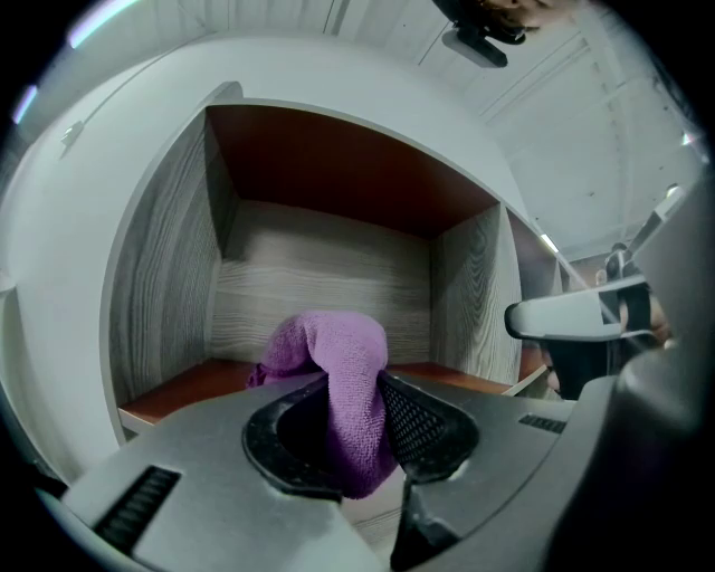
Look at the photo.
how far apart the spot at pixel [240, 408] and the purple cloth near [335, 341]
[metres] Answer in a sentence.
The 3D distance between the spot at pixel [240, 408] and the purple cloth near [335, 341] comes to 0.053 m.

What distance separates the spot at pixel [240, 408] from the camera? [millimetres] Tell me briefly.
The depth of the spot at pixel [240, 408] is 45 mm.

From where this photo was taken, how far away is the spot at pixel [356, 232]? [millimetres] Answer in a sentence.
The spot at pixel [356, 232] is at a depth of 234 mm.

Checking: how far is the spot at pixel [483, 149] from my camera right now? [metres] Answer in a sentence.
The distance between the lens and the spot at pixel [483, 149] is 0.449 m.

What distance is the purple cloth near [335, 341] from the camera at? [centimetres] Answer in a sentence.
The purple cloth near [335, 341] has a depth from the camera of 8.5 cm.

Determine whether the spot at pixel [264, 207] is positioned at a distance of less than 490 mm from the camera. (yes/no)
yes

